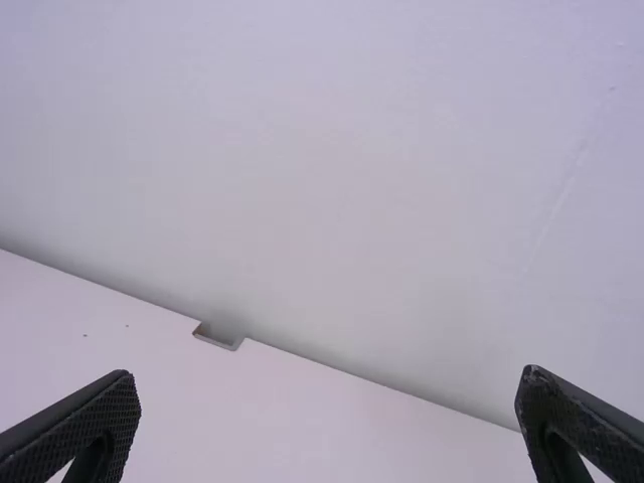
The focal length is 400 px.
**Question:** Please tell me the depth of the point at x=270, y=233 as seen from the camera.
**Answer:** approximately 485 millimetres

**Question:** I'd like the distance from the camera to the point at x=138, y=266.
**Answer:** approximately 572 millimetres

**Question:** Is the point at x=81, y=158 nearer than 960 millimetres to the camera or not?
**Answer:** yes

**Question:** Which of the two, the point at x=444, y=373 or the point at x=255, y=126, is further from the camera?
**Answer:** the point at x=444, y=373

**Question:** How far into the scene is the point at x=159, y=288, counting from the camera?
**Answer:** approximately 577 millimetres

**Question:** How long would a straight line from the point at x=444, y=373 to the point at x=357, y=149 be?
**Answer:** approximately 300 millimetres

